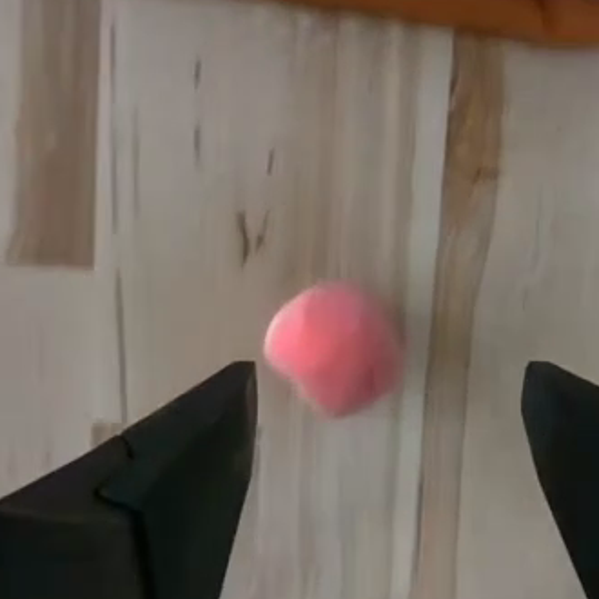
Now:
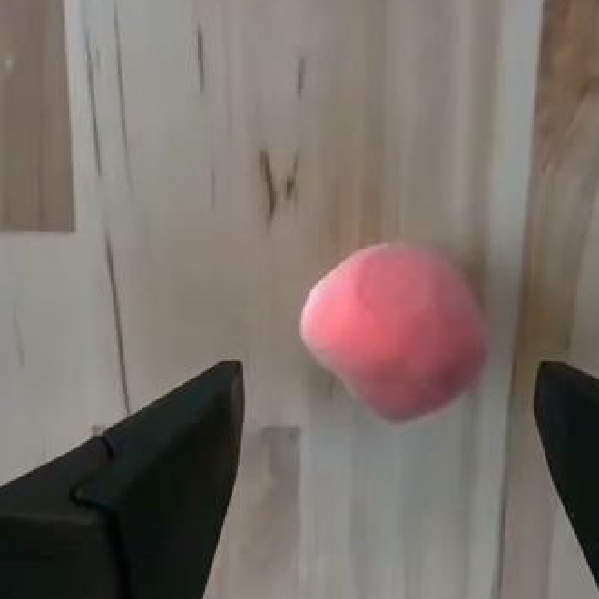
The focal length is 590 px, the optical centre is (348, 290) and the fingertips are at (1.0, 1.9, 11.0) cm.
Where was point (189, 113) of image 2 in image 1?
[186, 185]
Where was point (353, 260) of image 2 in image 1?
[304, 295]
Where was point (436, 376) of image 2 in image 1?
[364, 377]
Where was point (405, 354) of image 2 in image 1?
[342, 360]
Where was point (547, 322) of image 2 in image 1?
[452, 342]
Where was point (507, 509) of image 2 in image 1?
[424, 489]
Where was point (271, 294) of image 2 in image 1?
[240, 320]
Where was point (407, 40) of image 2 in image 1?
[349, 137]
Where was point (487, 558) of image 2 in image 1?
[408, 530]
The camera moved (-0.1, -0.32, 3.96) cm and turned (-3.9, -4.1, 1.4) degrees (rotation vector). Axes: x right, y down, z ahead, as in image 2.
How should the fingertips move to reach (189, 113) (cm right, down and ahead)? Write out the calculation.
Match in image 1: (186, 185)
Lens distortion: small
With the camera's turn undone = (186, 185) rotated by (3.9, 4.1, -1.4) degrees = (226, 149)
Shift in x = 226 - 189 = 37 px
Pixels from centre = 226 - 348 = -122 px
Depth = (focal length · move right - pixels from centre · move ahead) / shift = (590 · (-0.1) - (-122) · 3.96) / 37 = (-59 - (-483.12)) / 37 = 424.12 / 37 = 11.5 cm
Right of the camera = (x - centre x) · depth / focal length = (189 - 348) · 11.5 / 590 = -3.1 cm
Down from the camera = (y - centre y) · depth / focal length = (113 - 290) · 11.5 / 590 = -3.5 cm
From the fingertips = (right, down, depth) - fingertips = (-3.1, -3.5, 11.5) - (1.0, 1.9, 11.0) = (-4.1, -5.4, 0.5) cm
Between the fingers? no
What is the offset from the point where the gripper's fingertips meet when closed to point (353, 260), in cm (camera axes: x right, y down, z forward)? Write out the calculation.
Match in image 1: (304, 295)
Lens distortion: small
With the camera's turn undone = (304, 295) rotated by (3.9, 4.1, -1.4) degrees = (346, 255)
Shift in x = 346 - 353 = -7 px, too small to triangulate
Depth by eye ≈ 11.1 cm
Right of the camera = (x - centre x) · depth / focal length = (353 - 348) · 11.1 / 590 = 0.1 cm
Down from the camera = (y - centre y) · depth / focal length = (260 - 290) · 11.1 / 590 = -0.6 cm
From the fingertips = (right, down, depth) - fingertips = (0.1, -0.6, 11.1) - (1.0, 1.9, 11.0) = (-0.9, -2.5, 0.1) cm
Between the fingers? no
